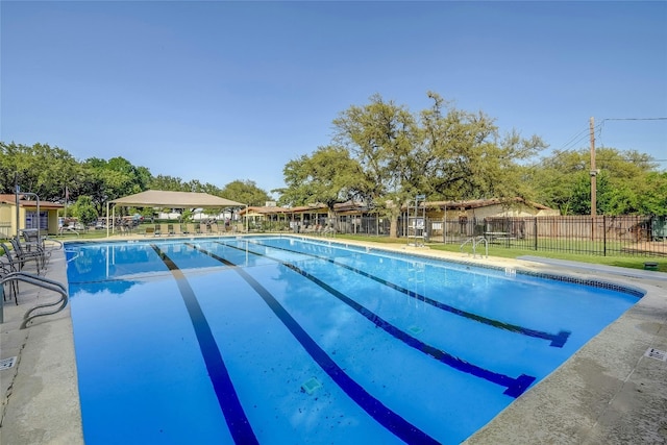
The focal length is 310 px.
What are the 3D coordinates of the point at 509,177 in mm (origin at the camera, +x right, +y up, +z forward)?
(9591, 2448, 17172)

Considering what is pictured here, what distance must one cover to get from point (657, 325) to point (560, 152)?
43.0 metres

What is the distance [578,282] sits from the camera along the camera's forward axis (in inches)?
301

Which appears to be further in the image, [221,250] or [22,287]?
[221,250]

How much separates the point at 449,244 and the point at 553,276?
28.6 ft

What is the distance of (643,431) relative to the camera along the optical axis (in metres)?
1.94

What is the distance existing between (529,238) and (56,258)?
24644 mm

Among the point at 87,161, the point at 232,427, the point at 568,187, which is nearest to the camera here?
the point at 232,427

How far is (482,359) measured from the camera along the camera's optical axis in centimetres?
430

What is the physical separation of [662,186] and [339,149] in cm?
1873

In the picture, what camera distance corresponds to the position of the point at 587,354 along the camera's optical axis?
321cm

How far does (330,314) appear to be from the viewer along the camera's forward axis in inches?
249

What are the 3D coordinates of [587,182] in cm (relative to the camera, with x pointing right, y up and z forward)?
(1894, 296, 2347)

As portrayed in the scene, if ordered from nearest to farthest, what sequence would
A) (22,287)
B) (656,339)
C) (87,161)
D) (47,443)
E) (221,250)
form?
(47,443) < (656,339) < (22,287) < (221,250) < (87,161)

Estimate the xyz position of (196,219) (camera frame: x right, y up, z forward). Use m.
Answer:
(-21.41, 0.49, 49.12)

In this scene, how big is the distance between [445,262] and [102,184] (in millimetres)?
38305

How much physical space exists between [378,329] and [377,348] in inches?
29.5

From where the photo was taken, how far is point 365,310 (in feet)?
21.4

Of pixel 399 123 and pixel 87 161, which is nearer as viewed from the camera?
pixel 399 123

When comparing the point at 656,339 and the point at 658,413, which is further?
the point at 656,339

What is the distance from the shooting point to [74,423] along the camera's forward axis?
85.5 inches

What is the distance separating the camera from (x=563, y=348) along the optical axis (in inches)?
179

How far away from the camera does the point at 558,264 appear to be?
9.59 m
